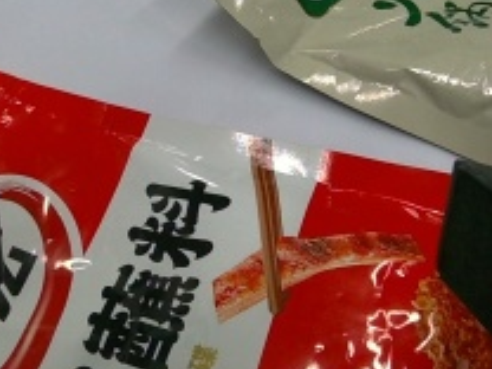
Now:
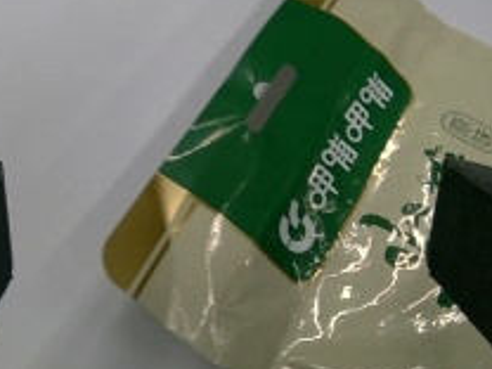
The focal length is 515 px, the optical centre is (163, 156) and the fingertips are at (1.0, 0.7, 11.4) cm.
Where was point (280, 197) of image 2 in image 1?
out of view
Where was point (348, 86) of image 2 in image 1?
out of view
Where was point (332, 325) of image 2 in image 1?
[332, 37]
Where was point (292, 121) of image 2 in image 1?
out of view
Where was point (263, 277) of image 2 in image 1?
[286, 1]
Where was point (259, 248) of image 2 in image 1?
out of view
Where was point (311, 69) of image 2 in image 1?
out of view
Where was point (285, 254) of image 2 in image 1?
out of view
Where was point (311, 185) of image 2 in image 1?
out of view
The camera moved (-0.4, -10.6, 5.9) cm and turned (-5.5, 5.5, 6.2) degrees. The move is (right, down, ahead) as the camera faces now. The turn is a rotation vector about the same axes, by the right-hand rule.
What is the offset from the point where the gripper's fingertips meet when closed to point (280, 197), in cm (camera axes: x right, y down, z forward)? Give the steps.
Same point in image 1: out of view, so can't triangulate
Depth ≈ 13.1 cm
Right of the camera = (x - centre x) · depth / focal length = (280 - 163) · 13.1 / 515 = 3.0 cm
Down from the camera = (y - centre y) · depth / focal length = (197 - 156) · 13.1 / 515 = 1.0 cm
Offset = (right, down, depth) - fingertips = (3.0, 1.0, 13.1) - (1.0, 0.7, 11.4) = (2.0, 0.3, 1.7) cm
Would closing now pinch that exact spot? no
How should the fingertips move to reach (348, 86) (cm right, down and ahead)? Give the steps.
Same point in image 1: out of view, so can't triangulate
Depth ≈ 14.7 cm
Right of the camera = (x - centre x) · depth / focal length = (348 - 163) · 14.7 / 515 = 5.3 cm
Down from the camera = (y - centre y) · depth / focal length = (86 - 156) · 14.7 / 515 = -2.0 cm
Offset = (right, down, depth) - fingertips = (5.3, -2.0, 14.7) - (1.0, 0.7, 11.4) = (4.3, -2.7, 3.3) cm
Would closing now pinch that exact spot? no
